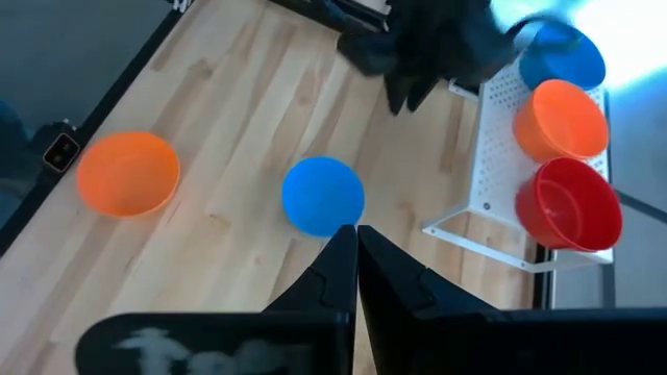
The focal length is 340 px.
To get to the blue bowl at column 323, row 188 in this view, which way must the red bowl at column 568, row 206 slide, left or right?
left

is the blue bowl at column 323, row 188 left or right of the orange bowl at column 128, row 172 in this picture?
right

